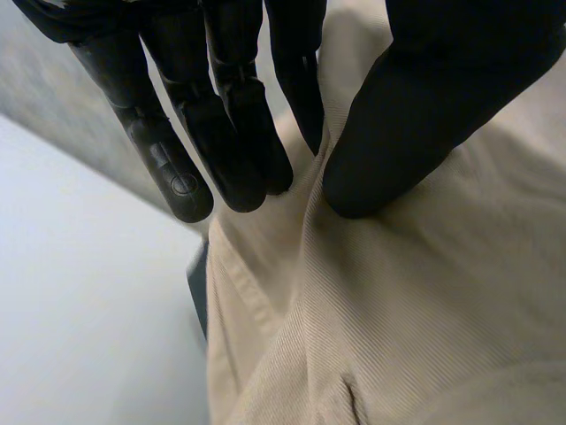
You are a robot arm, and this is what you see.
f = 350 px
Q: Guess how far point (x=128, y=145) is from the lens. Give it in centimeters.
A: 47.6
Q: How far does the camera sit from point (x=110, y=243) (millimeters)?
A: 425
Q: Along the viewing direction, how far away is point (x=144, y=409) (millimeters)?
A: 354
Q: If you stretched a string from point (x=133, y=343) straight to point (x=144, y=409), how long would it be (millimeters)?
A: 67
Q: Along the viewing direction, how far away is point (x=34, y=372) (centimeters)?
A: 31.9
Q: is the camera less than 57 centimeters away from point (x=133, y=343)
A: Yes
